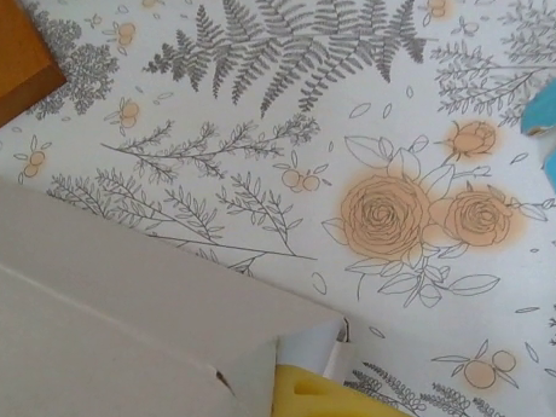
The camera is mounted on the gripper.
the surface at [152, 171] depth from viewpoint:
25.2 cm.
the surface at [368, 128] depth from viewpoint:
23.9 cm.
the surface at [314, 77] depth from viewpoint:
25.5 cm.
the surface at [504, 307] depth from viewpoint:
20.0 cm.
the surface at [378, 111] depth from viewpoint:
24.1 cm.
